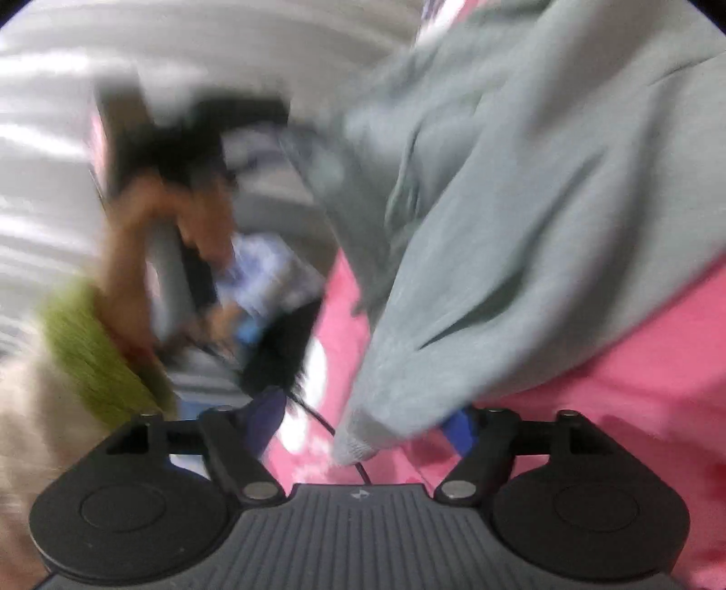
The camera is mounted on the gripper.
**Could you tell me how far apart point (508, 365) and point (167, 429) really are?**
approx. 10.7 centimetres

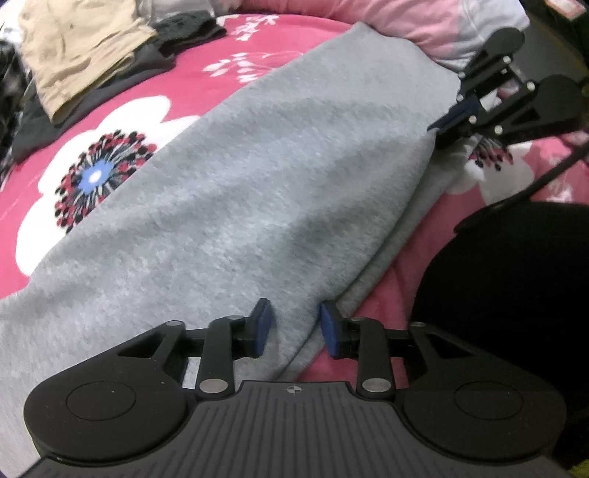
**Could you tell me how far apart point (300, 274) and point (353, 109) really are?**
approx. 14.7 centimetres

